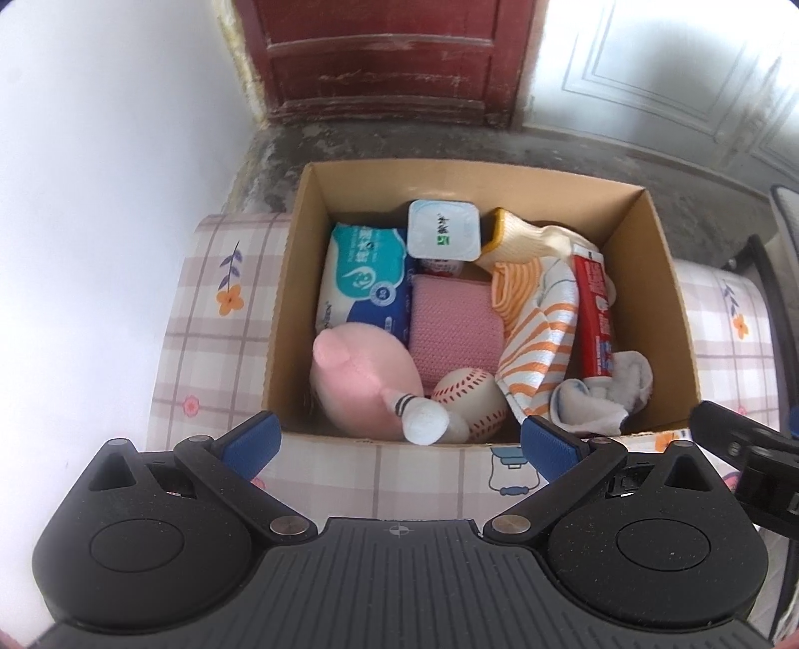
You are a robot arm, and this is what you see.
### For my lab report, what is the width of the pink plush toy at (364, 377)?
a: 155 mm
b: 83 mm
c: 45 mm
b

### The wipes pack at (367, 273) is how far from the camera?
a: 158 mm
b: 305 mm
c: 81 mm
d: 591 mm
b

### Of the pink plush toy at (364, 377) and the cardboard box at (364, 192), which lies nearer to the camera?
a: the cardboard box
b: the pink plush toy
b

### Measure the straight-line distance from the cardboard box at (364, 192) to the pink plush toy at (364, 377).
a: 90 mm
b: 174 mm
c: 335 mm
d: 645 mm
b

